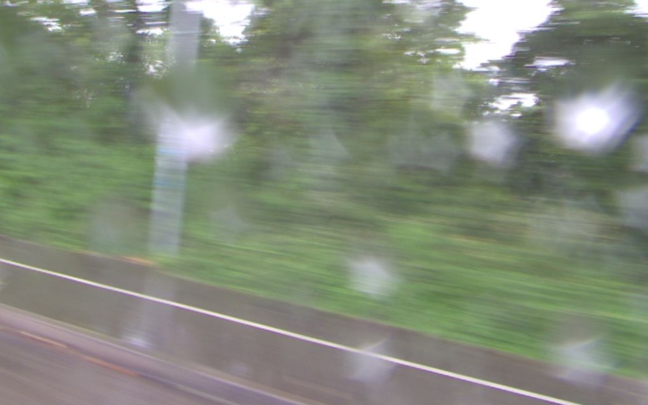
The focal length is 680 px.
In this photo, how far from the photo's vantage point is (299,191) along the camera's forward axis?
1030 cm

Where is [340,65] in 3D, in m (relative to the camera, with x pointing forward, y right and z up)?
(9.80, 0.23, 1.90)

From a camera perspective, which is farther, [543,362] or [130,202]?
[130,202]

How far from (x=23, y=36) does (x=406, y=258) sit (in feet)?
42.9

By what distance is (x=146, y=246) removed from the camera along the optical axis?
35.0 feet

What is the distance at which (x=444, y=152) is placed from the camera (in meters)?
13.2

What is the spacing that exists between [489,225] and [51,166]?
8.20 meters

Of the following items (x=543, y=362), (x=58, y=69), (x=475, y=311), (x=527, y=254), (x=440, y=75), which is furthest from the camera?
(x=440, y=75)

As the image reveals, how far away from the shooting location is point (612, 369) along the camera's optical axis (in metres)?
6.98

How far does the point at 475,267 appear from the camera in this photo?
8593mm

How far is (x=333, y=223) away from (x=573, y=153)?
3.81m

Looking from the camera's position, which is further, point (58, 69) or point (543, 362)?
point (58, 69)

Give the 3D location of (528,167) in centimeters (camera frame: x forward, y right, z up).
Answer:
(1184, 349, 58)

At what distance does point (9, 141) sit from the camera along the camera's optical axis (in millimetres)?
12884

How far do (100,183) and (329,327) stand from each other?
523 cm

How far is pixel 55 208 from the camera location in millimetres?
11684

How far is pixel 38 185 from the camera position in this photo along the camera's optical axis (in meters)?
12.7

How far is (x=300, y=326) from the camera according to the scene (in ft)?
28.7

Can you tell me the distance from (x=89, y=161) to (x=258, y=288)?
15.9 ft

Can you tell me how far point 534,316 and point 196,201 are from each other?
5.85m

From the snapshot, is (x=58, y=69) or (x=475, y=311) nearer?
(x=475, y=311)

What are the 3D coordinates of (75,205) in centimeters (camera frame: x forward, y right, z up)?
(1201, -449, -6)

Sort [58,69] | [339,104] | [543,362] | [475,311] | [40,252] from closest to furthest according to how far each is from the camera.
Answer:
[543,362], [475,311], [339,104], [40,252], [58,69]
